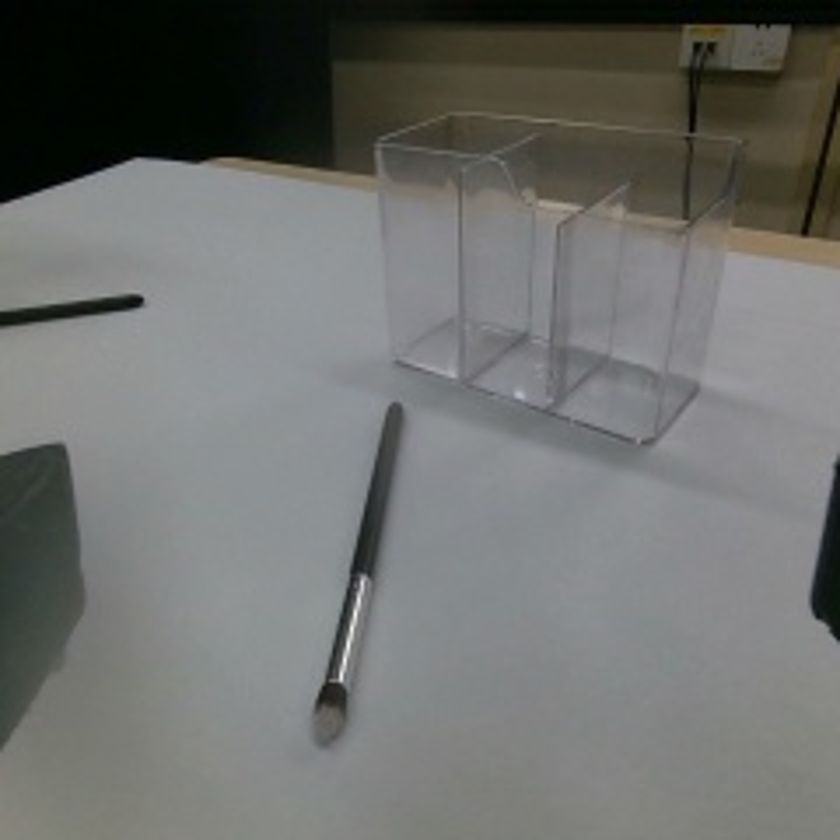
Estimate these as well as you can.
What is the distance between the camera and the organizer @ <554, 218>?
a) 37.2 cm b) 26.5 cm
b
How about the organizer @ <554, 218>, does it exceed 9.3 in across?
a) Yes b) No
b
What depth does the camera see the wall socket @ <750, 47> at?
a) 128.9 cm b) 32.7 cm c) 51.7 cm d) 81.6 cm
a
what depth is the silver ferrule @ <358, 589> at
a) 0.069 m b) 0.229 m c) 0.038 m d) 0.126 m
b
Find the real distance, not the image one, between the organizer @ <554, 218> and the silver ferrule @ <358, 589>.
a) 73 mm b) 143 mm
b
